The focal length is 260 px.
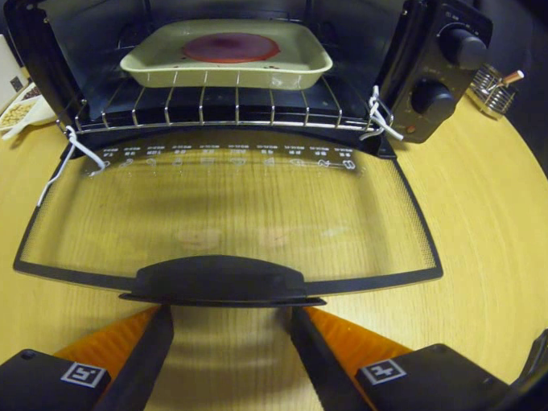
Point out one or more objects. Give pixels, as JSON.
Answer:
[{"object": "toaster oven", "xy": [238, 52]}, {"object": "door handle", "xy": [222, 281]}, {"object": "lowered glass door", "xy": [230, 217]}]

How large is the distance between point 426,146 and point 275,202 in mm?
206

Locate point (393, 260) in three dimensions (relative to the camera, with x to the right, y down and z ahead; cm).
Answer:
(9.4, 4.7, 18.4)

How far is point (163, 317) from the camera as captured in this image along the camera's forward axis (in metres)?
0.12

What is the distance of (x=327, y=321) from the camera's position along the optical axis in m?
0.12

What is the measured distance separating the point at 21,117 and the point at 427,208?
0.44 metres

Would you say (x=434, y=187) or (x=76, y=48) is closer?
(x=76, y=48)

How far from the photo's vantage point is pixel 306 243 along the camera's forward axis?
0.598 ft

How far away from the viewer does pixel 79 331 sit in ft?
0.38

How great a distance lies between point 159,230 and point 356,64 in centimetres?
22.4

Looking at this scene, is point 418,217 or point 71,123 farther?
point 418,217

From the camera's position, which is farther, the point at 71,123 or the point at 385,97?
the point at 385,97

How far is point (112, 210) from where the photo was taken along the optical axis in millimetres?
169

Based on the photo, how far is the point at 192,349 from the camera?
129mm

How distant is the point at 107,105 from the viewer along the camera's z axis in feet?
0.55

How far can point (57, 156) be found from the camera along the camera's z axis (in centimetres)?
17.8

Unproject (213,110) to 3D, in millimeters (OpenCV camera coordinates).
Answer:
(-39, -75, 168)

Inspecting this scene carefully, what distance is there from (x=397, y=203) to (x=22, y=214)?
325 millimetres
